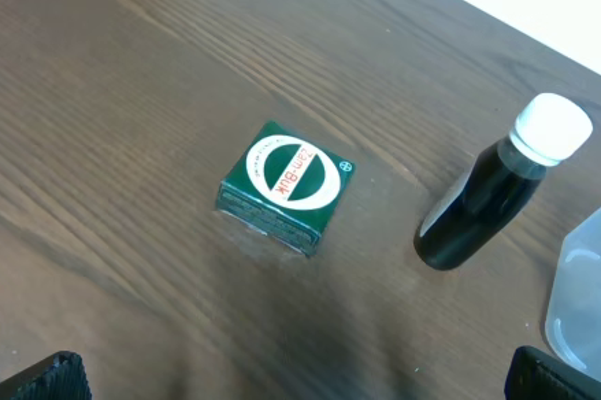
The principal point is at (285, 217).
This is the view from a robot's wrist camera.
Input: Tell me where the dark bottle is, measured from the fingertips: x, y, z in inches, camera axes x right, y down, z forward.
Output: [4.2, -1.8, 5.3]
